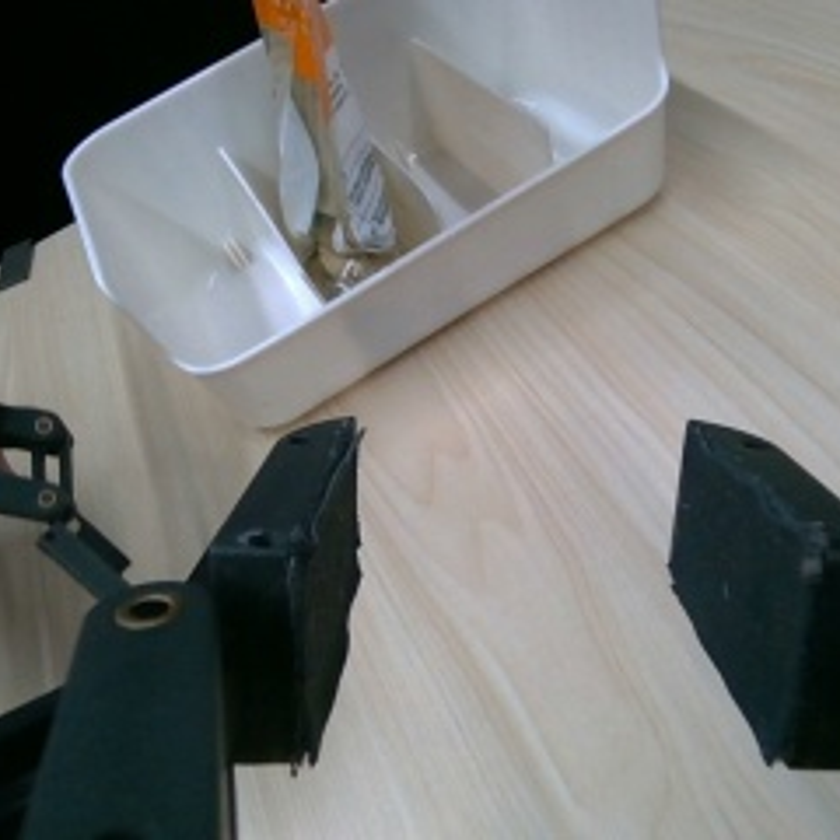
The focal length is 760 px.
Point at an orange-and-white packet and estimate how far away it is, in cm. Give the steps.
Position in the image: (334, 190)
Edges: (280, 151), (365, 133)
Span in the image = sqrt((365 - 280)**2 + (151 - 133)**2) = 87 px
True span ~ 3.5 cm
Depth = focal length * true span / span in the image = 760 * 3.5 / 87 = 30.6 cm
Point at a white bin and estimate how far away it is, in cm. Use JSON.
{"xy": [484, 110], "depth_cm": 33.0}
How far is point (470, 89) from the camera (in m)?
0.332
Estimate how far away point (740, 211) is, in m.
0.319
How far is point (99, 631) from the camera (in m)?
0.065
